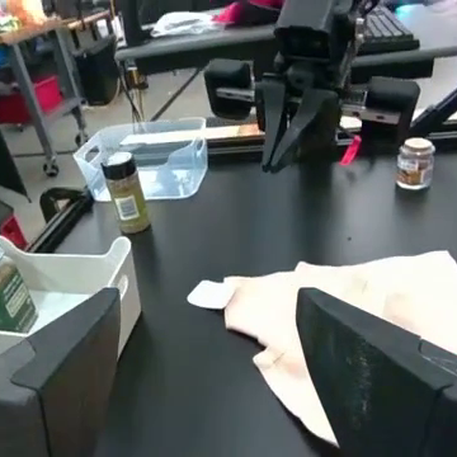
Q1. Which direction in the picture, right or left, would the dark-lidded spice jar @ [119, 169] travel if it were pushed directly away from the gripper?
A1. left

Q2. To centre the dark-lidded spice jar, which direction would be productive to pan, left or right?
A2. left

